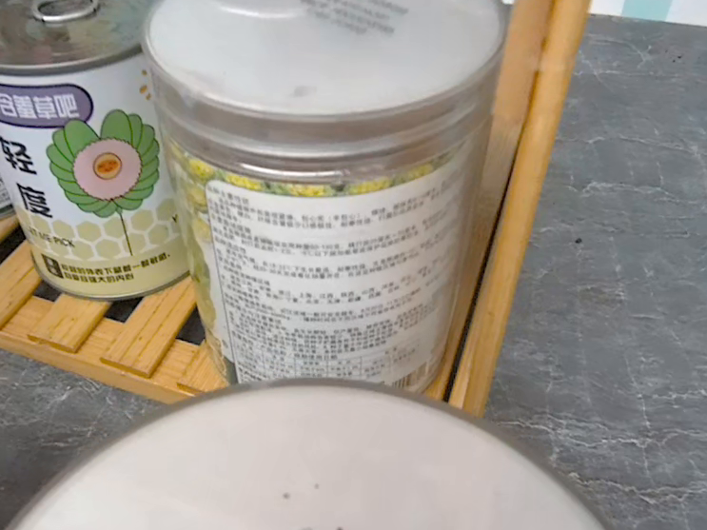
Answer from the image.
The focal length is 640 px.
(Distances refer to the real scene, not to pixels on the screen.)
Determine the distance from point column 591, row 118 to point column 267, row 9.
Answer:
0.254 meters
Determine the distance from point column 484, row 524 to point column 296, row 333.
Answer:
0.094 meters
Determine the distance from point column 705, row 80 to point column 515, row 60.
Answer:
0.328 meters
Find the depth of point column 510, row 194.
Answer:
0.137 meters
